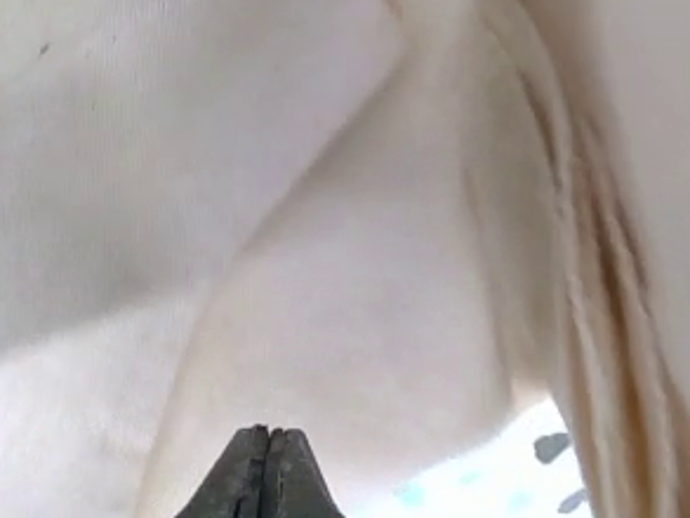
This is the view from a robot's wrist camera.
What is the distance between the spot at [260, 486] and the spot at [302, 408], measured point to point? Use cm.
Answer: 9 cm
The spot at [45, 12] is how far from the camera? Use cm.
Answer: 16 cm
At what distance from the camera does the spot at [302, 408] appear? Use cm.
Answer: 21 cm
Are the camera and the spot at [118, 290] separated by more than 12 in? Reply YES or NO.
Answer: NO
